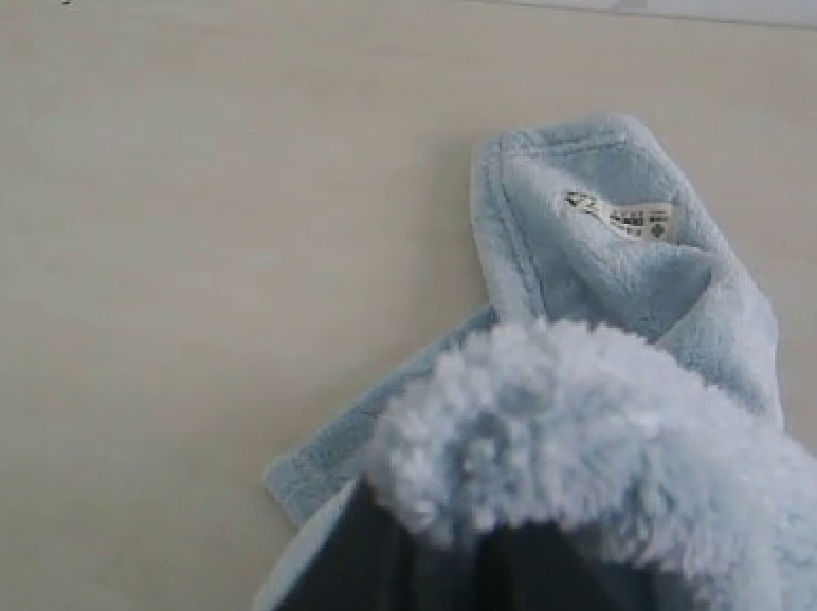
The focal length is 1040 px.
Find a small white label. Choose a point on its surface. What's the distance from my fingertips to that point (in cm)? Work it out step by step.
Where the fingertips would meet: at (442, 533), depth ~ 12.0 cm
Small white label: at (652, 223), depth ~ 47.9 cm
Forward = object depth - fingertip depth = 47.9 - 12.0 = 35.9 cm
Right of the fingertips ~ 9.5 cm
Down from the fingertips ~ -4.7 cm
Straight-line distance = sqrt(forward**2 + right**2 + down**2) = sqrt(35.9**2 + 9.5**2 + (-4.7)**2) = 37.4 cm
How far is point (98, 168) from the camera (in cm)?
60.1
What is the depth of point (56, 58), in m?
0.68
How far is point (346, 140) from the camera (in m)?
0.58
